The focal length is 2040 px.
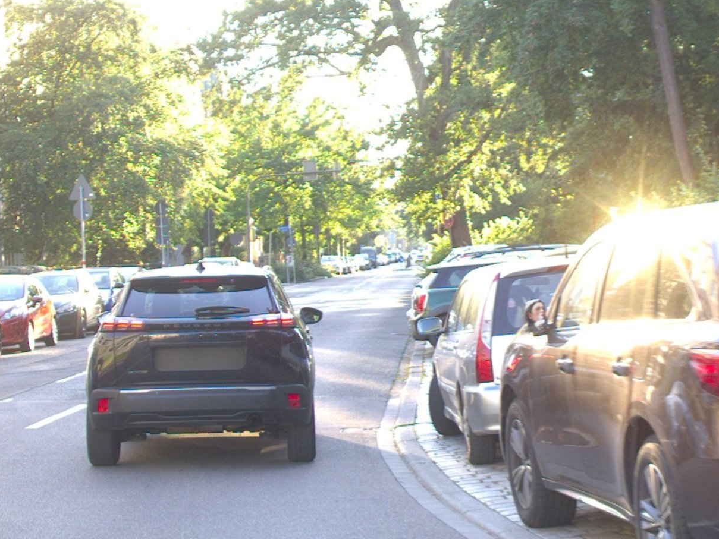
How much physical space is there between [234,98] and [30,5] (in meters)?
8.57

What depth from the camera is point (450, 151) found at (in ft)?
255

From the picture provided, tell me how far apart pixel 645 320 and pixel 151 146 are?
65876 millimetres

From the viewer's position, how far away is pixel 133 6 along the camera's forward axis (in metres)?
74.0

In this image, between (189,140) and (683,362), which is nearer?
(683,362)

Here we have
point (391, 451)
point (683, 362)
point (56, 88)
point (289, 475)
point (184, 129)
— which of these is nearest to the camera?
point (683, 362)

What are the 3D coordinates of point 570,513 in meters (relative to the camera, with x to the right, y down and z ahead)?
(1.14, 1.32, 11.06)

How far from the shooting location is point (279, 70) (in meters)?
76.6

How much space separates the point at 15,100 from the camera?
75550mm

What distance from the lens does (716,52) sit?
116 feet

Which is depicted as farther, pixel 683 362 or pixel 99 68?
pixel 99 68

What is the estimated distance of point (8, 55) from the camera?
3052 inches

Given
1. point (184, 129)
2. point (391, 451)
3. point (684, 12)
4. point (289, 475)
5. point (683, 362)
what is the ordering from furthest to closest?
point (184, 129)
point (684, 12)
point (391, 451)
point (289, 475)
point (683, 362)

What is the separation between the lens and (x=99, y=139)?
7507 centimetres

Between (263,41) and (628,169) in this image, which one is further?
(263,41)

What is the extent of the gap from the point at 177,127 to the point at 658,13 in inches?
1793

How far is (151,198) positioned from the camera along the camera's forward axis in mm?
73915

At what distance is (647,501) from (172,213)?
7006cm

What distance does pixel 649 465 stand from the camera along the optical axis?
892 centimetres

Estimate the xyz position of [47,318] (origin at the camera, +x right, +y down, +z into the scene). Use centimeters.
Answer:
(-584, 91, 3822)

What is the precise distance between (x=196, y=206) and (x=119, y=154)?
383cm

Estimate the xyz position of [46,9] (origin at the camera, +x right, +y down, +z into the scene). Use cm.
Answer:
(-1186, -976, 7728)

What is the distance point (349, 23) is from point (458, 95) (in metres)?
4.84
